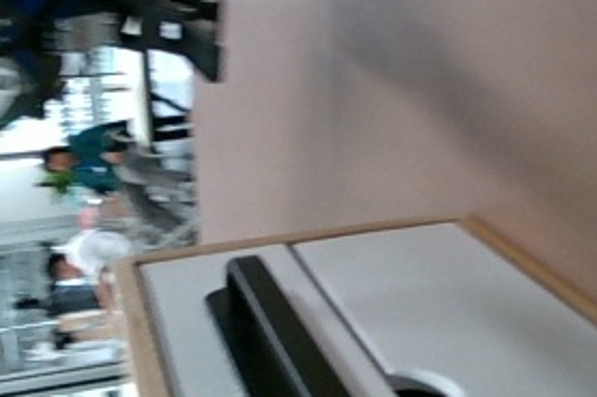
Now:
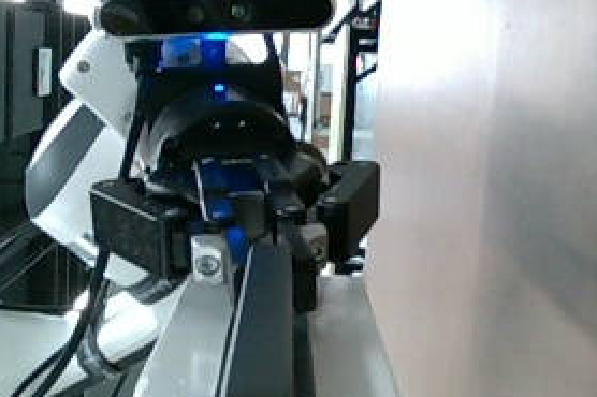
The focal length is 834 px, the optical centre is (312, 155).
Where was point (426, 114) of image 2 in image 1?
out of view
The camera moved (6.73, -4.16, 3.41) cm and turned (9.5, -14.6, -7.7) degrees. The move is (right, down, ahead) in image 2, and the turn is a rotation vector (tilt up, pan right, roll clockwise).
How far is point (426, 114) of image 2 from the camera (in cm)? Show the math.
Match in image 1: out of view, so can't triangulate
Depth by eye ≈ 90.9 cm
